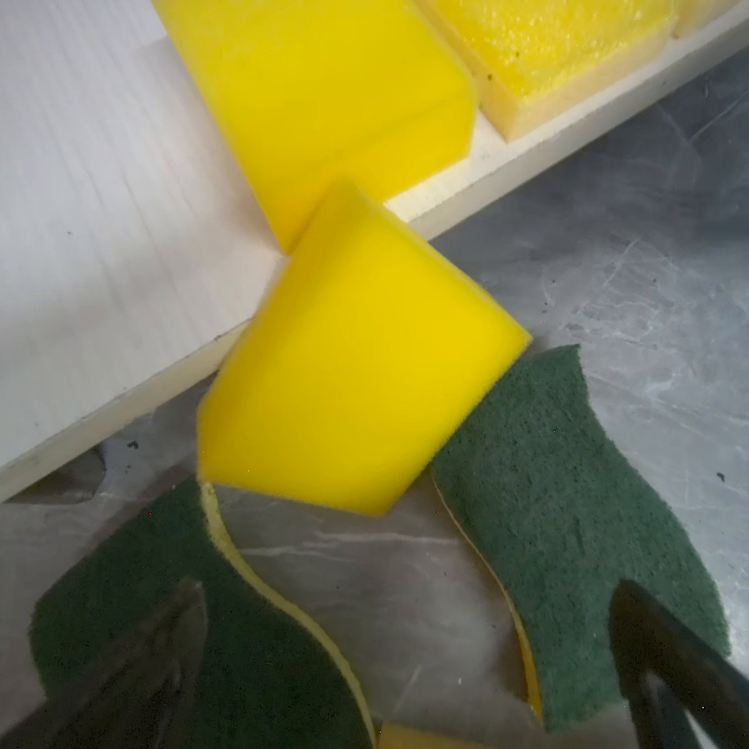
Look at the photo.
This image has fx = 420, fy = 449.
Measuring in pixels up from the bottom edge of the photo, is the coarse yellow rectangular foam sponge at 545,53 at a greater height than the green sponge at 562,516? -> Yes
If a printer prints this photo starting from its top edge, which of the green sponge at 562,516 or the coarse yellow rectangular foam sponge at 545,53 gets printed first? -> The coarse yellow rectangular foam sponge
